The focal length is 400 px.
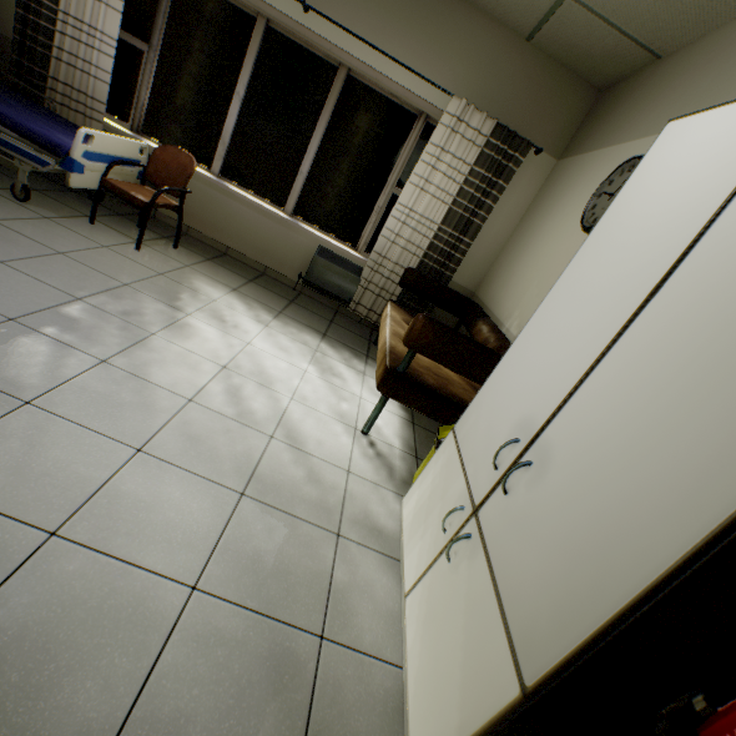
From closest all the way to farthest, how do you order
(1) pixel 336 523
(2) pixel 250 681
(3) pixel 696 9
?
(2) pixel 250 681 → (1) pixel 336 523 → (3) pixel 696 9

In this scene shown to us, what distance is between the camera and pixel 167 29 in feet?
14.0

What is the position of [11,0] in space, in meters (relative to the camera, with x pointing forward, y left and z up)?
(4.10, 3.57, 3.68)

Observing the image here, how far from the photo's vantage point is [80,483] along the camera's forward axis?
1.54 meters

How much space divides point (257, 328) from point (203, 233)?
2.09 meters

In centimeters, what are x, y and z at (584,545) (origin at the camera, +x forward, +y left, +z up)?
(94, -52, -43)

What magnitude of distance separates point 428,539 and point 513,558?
23.3 inches

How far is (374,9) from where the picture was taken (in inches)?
156

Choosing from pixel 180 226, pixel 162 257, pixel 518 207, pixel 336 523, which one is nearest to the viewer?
pixel 336 523

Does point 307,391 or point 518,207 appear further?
point 518,207

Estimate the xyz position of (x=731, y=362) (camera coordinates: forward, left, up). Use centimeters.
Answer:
(82, -75, 1)

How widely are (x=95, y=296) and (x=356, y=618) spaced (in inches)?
102

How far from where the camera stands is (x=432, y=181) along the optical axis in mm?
4361

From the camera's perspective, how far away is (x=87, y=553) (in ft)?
4.39

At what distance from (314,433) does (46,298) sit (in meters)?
1.82

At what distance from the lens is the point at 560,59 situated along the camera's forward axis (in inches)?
154

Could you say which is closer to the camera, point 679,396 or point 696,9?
point 679,396

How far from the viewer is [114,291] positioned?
289 cm

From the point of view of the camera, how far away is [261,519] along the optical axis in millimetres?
1789

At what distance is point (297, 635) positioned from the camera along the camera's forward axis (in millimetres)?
1426

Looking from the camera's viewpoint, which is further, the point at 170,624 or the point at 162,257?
the point at 162,257

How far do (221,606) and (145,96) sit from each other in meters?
5.27

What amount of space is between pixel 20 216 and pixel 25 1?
2529 millimetres
